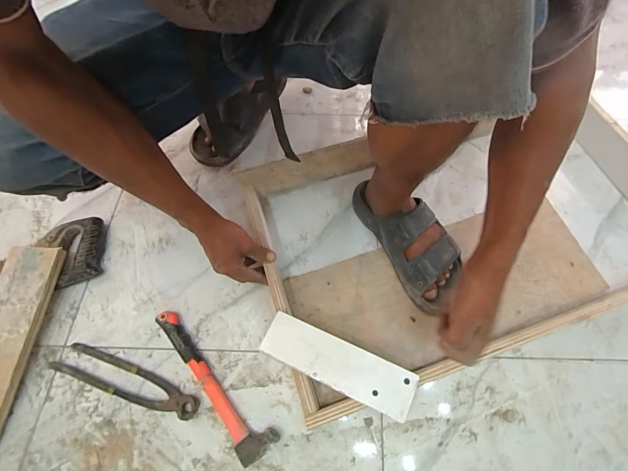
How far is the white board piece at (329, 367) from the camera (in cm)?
42.4
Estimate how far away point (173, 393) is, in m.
0.459
